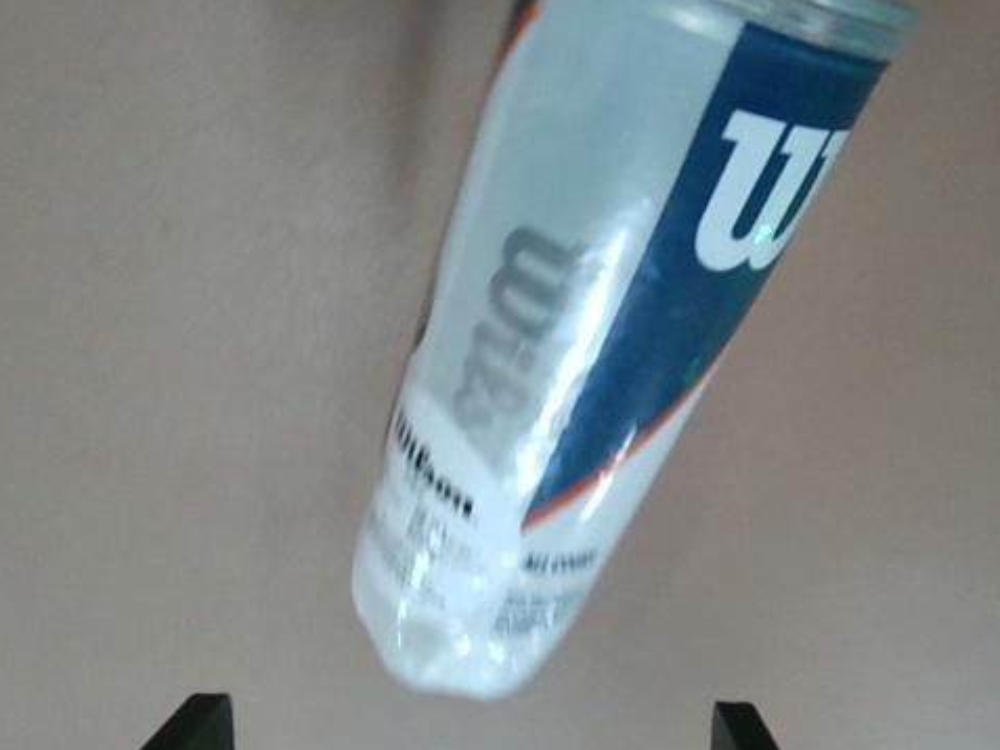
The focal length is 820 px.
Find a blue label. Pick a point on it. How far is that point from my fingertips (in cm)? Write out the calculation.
Where the fingertips would meet: pixel (473, 749), depth ≈ 16.4 cm
Blue label: pixel (629, 311), depth ≈ 16.5 cm
Forward = object depth - fingertip depth = 16.5 - 16.4 = 0.1 cm
Right of the fingertips ≈ 3.2 cm
Down from the fingertips ≈ -8.9 cm
Distance = √(forward² + right² + down²) = √(0.1² + 3.2² + (-8.9)²) = 9.5 cm
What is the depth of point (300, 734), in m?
0.389
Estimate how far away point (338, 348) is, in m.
0.251
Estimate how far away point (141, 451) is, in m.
0.274
